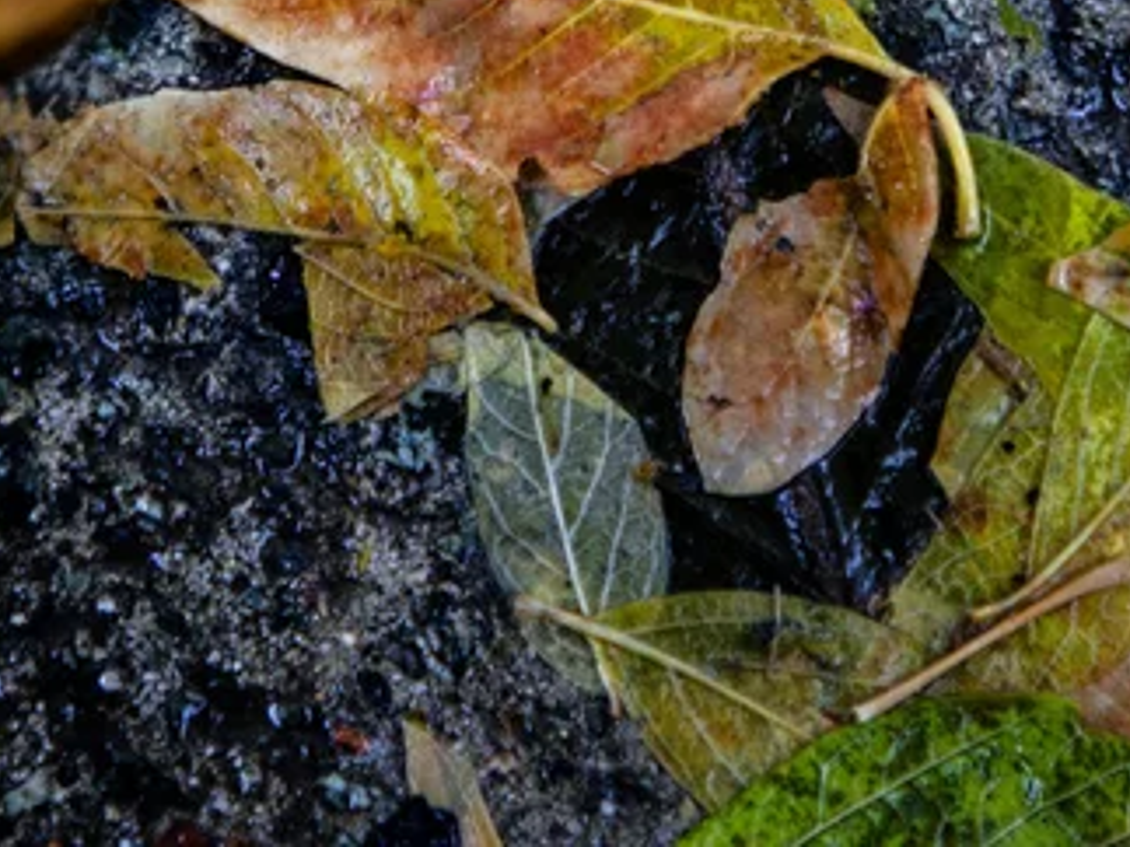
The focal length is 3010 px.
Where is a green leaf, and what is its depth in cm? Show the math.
Location: (561, 491)
Edges: (505, 327), (613, 684)
Span in pixels = √((613 − 505)² + (684 − 327)²) = 373 px
Actual span ≈ 3.0 cm
Depth = focal length × actual span / span in pixels = 3010 × 3.0 / 373 = 24.2 cm
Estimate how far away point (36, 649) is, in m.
0.236
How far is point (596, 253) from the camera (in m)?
0.249
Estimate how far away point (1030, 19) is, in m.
0.257
